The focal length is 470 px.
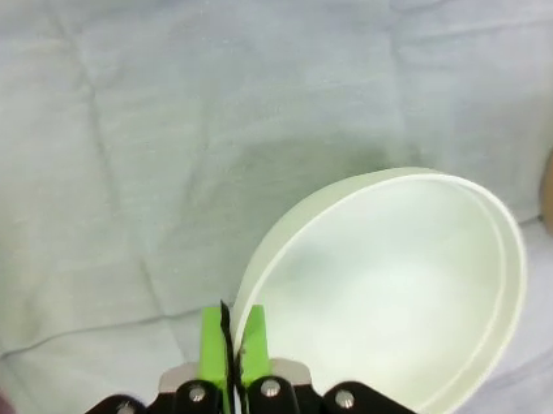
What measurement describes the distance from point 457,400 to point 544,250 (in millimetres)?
102

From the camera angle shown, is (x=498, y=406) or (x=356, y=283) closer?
(x=356, y=283)

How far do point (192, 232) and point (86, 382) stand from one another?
0.299ft

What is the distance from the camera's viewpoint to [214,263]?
189mm

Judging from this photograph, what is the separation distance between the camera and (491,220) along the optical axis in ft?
0.514

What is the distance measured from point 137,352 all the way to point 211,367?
9.6 cm

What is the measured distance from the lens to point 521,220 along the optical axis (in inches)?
8.41

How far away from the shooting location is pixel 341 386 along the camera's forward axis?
0.344ft

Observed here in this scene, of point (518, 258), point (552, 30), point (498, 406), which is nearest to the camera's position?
point (518, 258)

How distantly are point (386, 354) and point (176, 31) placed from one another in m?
0.148

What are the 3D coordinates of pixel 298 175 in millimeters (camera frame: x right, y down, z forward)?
(8, -12, 184)

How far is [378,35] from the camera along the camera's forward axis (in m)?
0.168

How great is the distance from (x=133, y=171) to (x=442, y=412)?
15.5cm

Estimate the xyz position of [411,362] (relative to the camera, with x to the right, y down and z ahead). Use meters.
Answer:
(0.056, 0.065, 0.184)

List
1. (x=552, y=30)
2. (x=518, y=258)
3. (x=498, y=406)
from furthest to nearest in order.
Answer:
(x=498, y=406)
(x=552, y=30)
(x=518, y=258)

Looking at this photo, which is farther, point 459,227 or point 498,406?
point 498,406

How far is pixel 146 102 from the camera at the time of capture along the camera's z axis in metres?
0.161

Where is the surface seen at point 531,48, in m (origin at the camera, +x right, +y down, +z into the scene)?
(0.114, -0.070, 0.182)

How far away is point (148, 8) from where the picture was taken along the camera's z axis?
0.478 feet

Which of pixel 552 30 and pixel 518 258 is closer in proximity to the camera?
pixel 518 258

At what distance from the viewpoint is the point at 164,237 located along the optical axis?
0.182m

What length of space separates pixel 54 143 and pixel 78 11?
49mm

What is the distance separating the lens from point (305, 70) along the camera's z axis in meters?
0.168
